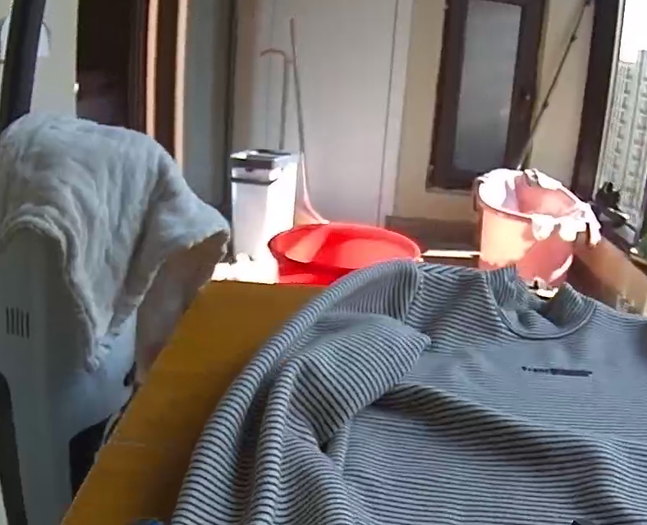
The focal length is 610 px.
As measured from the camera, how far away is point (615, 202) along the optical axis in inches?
89.29

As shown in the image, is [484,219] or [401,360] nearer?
[401,360]

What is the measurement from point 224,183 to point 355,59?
2.441ft

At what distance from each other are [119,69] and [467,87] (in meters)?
1.465

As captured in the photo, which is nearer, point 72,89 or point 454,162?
point 72,89

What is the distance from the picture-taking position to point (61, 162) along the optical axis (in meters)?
0.400

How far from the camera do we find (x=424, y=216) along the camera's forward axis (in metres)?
2.709

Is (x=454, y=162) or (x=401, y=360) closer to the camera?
(x=401, y=360)

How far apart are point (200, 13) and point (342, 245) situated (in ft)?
4.613

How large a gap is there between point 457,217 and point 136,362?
7.565 ft

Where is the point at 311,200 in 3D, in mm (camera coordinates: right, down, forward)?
(-51, -264, 2614)

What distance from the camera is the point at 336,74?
2.476 m

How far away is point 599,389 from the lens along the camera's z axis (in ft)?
1.336

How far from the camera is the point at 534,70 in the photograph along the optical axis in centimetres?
248.7

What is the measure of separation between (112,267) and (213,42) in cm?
220.3

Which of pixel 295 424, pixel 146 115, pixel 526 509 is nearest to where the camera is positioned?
pixel 526 509

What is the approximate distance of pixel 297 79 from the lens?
2.474 m

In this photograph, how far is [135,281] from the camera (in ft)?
1.481

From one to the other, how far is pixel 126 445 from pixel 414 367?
19.3 cm

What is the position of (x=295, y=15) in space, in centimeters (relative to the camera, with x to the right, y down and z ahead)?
(-12.3, -103.0, 240.5)

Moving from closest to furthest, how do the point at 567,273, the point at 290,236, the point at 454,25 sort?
the point at 290,236 → the point at 567,273 → the point at 454,25

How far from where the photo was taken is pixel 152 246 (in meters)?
0.446

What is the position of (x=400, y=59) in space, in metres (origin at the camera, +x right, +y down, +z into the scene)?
(0.305, -0.859, 2.471)
